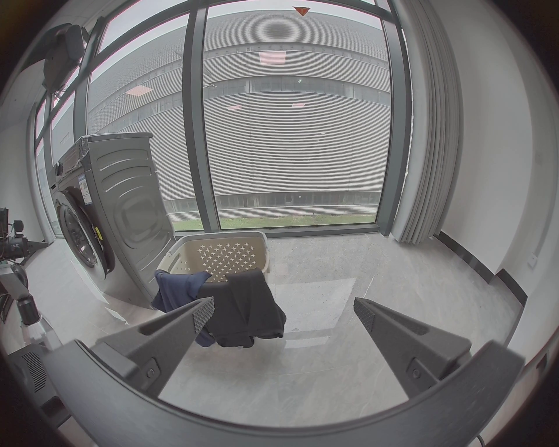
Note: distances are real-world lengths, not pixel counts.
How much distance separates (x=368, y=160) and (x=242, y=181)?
1.00 meters

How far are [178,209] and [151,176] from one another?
0.58 meters

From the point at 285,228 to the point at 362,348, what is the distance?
969 millimetres

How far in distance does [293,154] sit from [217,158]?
54.6 cm

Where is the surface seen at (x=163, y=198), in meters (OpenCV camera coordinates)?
(-0.980, -0.212, 1.083)

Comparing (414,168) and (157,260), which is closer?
(157,260)

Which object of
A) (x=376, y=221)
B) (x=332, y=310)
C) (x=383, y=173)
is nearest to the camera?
(x=332, y=310)

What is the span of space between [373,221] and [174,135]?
5.929ft

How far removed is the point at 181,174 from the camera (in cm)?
100.4

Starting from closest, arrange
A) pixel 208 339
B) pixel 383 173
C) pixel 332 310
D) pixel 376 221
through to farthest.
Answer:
pixel 208 339, pixel 332 310, pixel 383 173, pixel 376 221

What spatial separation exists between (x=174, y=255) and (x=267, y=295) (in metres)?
0.40

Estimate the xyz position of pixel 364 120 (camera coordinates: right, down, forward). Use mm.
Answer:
(629, -761, 903)

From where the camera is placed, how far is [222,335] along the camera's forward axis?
1.428ft

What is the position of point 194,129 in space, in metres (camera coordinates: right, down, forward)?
(-0.528, -0.576, 0.768)

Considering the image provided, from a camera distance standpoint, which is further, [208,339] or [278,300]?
[278,300]

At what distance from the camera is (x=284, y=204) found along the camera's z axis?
118.9cm

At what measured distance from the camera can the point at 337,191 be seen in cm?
115.2

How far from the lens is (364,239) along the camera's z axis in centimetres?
114.6

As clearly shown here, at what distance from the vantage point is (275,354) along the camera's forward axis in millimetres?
464

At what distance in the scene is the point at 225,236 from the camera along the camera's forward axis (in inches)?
24.04

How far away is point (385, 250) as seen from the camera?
1003 millimetres

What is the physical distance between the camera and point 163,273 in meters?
0.39

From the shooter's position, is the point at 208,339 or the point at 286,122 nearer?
the point at 208,339
